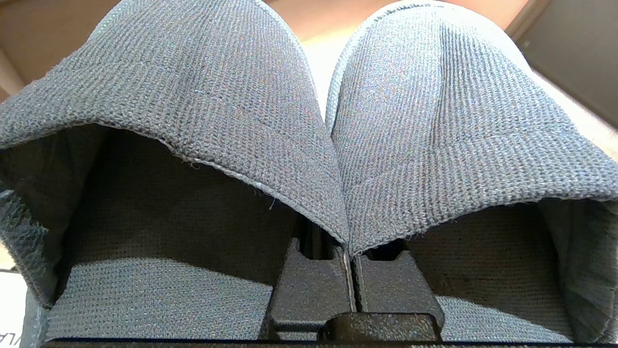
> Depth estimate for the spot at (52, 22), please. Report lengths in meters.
0.830 m, roughly.
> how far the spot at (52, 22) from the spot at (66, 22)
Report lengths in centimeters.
My estimate is 3.3 cm.
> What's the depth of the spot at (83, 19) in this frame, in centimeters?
That's 84.4 cm.
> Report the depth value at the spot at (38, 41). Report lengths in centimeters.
About 80.4 cm from the camera.
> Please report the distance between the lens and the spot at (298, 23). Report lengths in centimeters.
Estimated at 93.4 cm.
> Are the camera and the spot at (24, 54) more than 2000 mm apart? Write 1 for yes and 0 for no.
0
